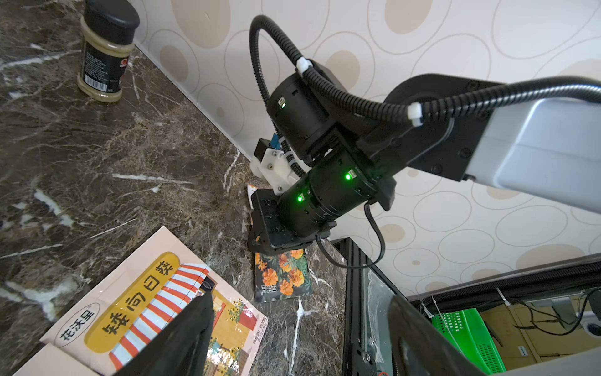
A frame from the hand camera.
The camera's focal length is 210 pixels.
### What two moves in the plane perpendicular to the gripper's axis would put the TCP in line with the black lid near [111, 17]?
0.170 metres to the left, 0.131 metres up

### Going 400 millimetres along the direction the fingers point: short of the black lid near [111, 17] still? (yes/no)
no

